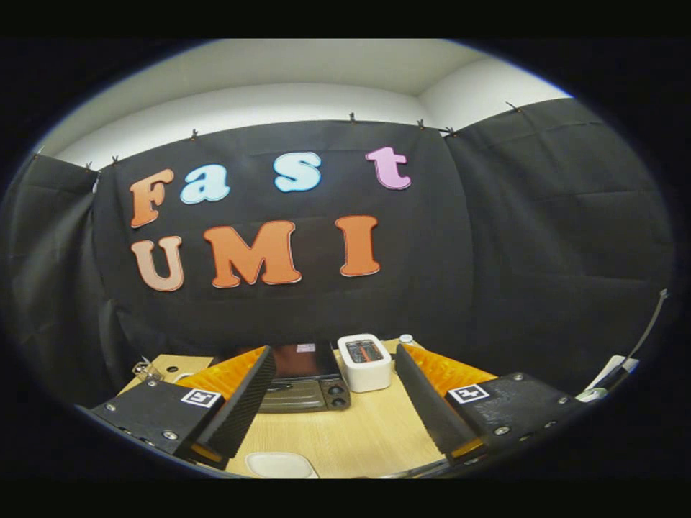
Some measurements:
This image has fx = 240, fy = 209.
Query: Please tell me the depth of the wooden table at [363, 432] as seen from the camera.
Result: The camera is 34.4 centimetres from the wooden table at [363, 432].
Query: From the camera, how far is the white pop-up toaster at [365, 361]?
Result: Roughly 48.7 centimetres.
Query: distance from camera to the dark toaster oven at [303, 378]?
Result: About 40.9 centimetres from the camera.
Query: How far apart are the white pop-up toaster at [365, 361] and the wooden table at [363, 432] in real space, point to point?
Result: About 19.0 centimetres, straight-line.
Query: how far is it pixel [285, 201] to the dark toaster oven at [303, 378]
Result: roughly 63.4 centimetres
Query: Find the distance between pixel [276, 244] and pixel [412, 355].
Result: Around 72.3 centimetres.
